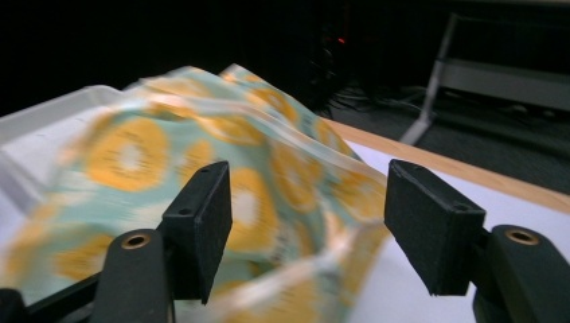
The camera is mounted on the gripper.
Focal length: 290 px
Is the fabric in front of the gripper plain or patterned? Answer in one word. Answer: Patterned
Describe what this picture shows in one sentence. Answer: A black two-fingered gripper is in front of a crumpled, pale green fabric item with yellow designs, on a white table with a light-coloured tray to the left.
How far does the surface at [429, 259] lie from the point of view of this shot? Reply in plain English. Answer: Approximately 7.7 cm.
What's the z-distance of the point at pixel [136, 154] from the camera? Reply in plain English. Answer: 16.2 cm, roughly.
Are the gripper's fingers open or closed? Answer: Open, with a gap between them
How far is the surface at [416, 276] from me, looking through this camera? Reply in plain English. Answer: The camera is 27.8 cm from the surface at [416, 276].
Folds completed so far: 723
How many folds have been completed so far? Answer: 723 folds
